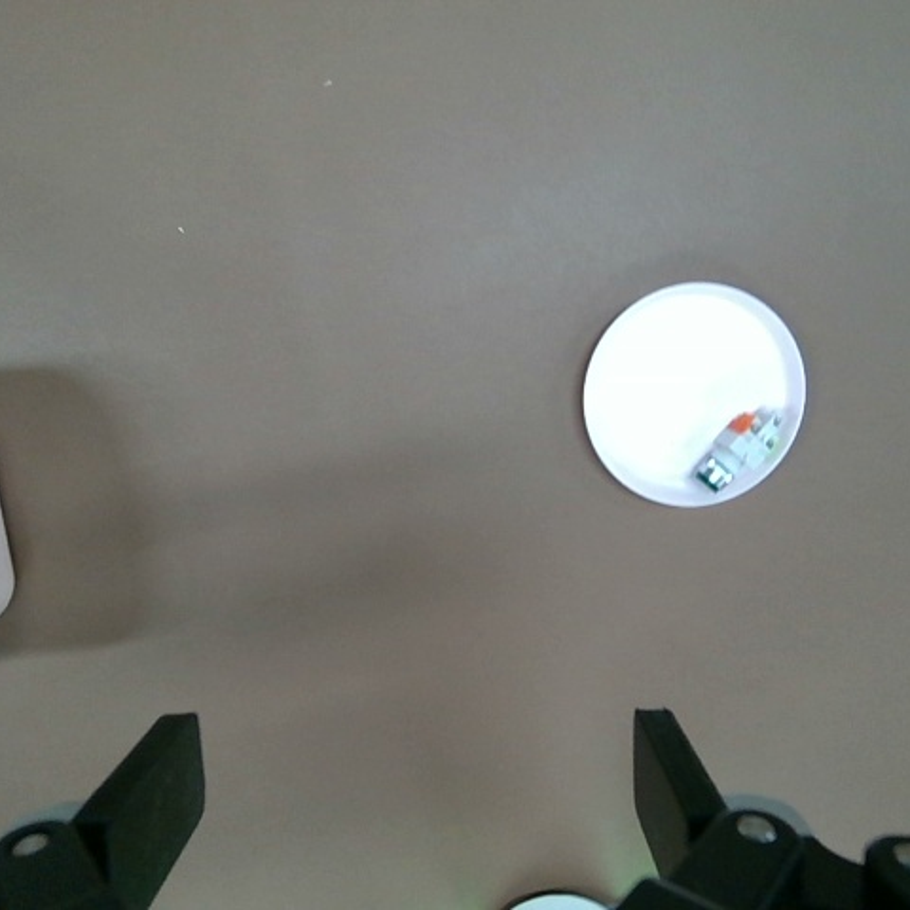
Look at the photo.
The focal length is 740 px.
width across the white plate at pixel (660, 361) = 19 cm
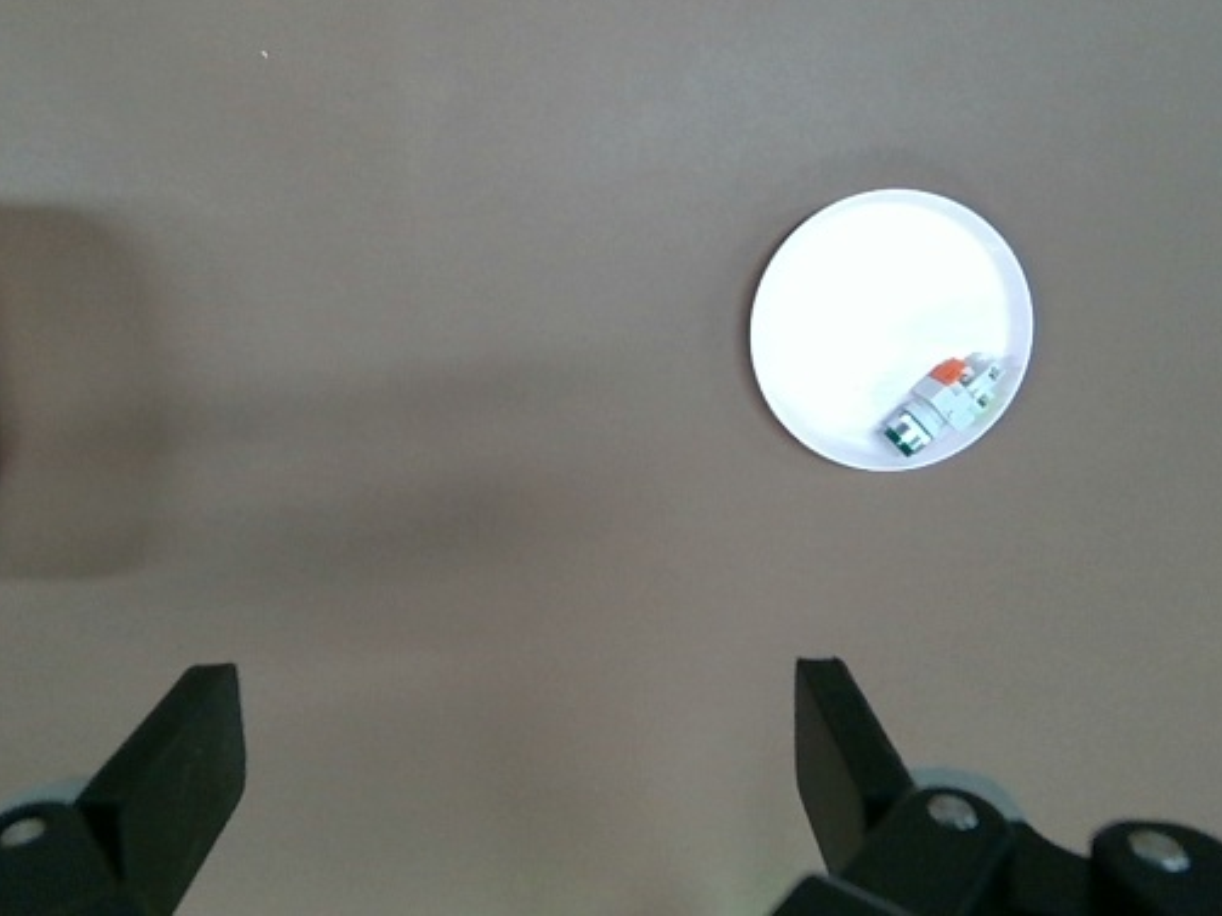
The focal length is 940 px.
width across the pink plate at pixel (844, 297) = 19 cm
